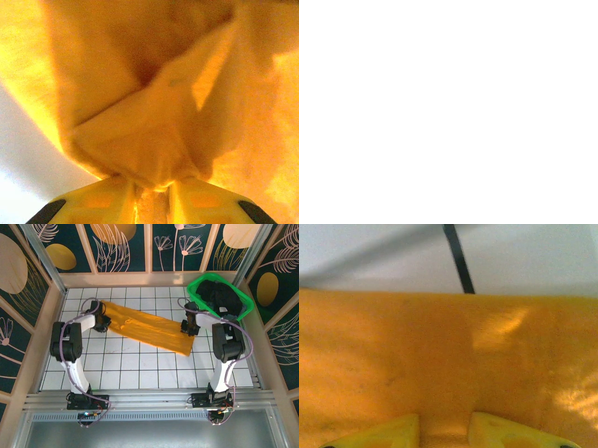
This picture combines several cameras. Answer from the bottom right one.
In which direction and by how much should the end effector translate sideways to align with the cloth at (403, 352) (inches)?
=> 0.7 inches left.
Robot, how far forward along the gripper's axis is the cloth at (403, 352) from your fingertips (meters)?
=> About 0.005 meters.
